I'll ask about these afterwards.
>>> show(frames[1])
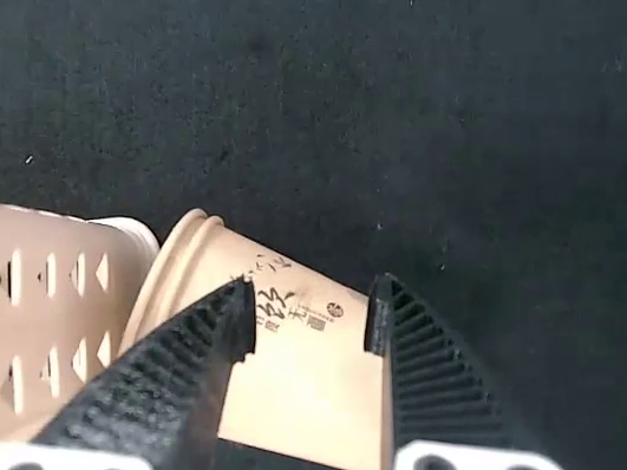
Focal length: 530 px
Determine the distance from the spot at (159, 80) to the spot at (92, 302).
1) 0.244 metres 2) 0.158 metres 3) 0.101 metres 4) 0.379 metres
3)
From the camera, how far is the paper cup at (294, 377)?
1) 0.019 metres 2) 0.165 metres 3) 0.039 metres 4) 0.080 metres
2)
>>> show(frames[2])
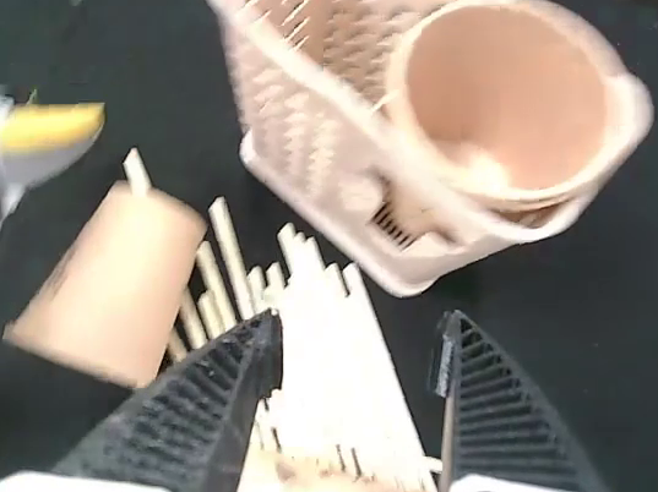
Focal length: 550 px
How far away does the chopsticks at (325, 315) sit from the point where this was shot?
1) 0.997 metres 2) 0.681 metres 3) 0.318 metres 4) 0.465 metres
3)
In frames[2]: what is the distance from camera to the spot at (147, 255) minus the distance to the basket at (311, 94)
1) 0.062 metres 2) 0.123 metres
1)
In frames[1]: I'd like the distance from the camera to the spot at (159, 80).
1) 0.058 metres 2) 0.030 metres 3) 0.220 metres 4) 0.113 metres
3)
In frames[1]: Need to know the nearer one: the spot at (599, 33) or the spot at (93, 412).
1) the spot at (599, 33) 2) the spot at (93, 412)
2)
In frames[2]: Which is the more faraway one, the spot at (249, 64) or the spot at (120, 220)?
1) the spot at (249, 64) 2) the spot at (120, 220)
2)
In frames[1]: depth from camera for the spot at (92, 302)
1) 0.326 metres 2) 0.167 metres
2)
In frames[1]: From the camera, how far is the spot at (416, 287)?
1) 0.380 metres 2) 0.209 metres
2)
